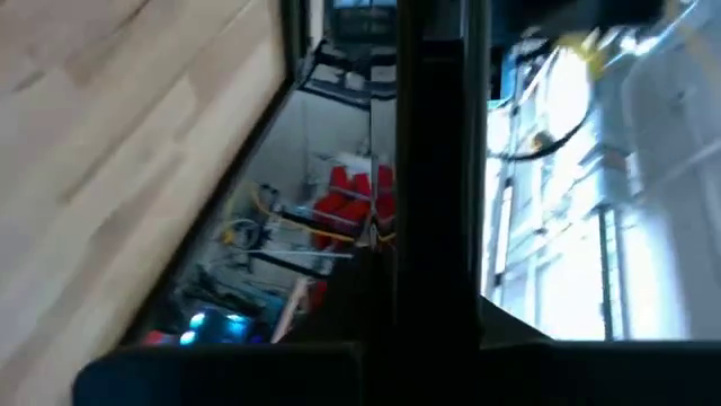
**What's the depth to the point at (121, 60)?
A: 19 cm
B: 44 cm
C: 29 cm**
C

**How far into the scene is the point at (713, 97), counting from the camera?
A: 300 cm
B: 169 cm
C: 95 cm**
A

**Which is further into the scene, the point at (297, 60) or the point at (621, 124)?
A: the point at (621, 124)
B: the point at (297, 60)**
A

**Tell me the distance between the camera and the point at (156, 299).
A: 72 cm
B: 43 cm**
B

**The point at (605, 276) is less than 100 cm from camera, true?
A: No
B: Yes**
A

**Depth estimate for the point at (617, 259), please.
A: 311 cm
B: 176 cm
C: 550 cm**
A

